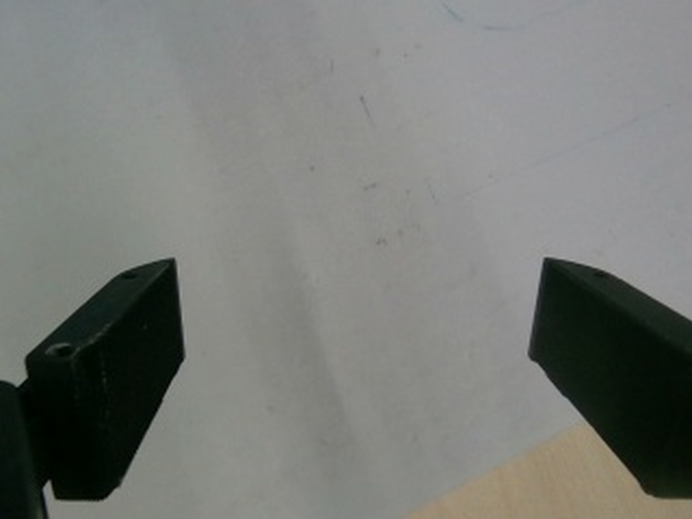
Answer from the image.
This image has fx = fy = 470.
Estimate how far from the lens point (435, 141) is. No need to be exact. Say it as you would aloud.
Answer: Twenty-four centimetres
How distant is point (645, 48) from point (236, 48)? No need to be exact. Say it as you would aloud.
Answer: Twenty-two centimetres
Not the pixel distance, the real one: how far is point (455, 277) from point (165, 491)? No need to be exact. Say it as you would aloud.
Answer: Sixteen centimetres
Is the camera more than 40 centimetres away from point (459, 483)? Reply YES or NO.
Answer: NO
